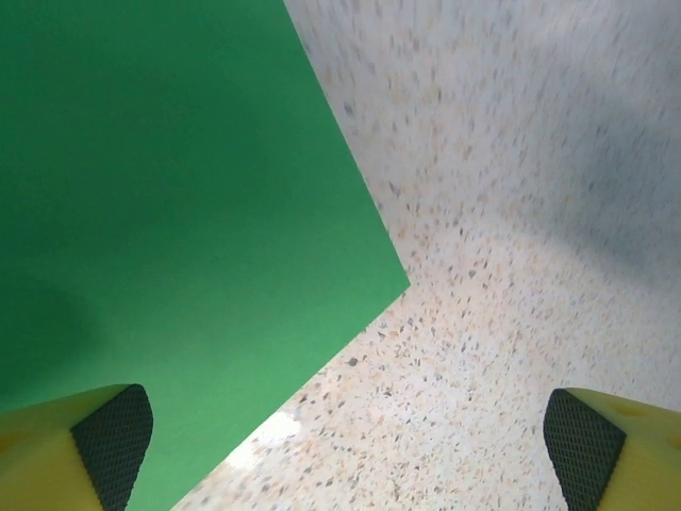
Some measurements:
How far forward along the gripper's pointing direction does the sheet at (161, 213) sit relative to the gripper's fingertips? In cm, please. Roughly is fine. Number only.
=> 4
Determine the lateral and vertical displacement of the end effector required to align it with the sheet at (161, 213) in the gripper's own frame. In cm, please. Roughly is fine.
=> 5 to the left, 3 up
